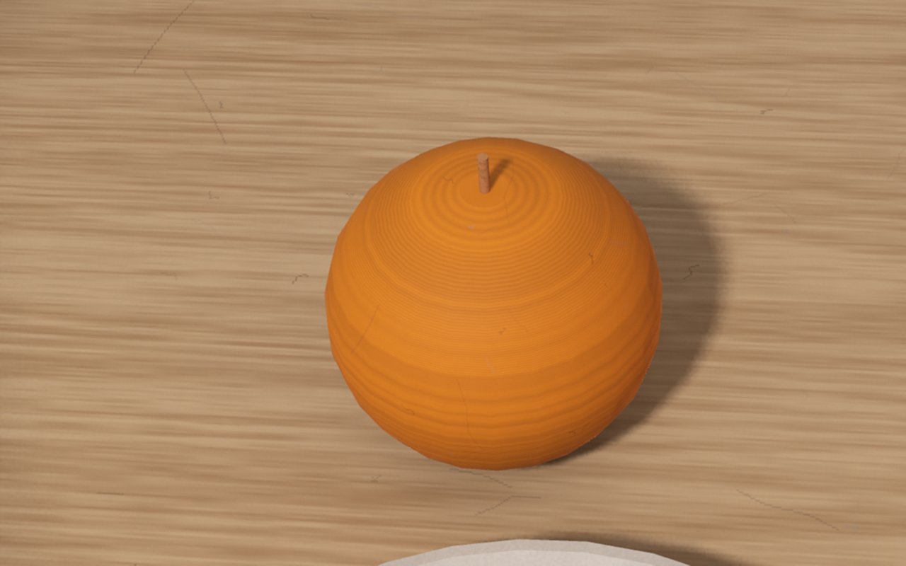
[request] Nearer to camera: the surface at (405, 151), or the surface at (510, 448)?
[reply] The surface at (510, 448)
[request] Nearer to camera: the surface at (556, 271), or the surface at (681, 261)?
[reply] The surface at (556, 271)
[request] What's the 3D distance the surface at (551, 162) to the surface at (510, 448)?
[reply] 6.7cm
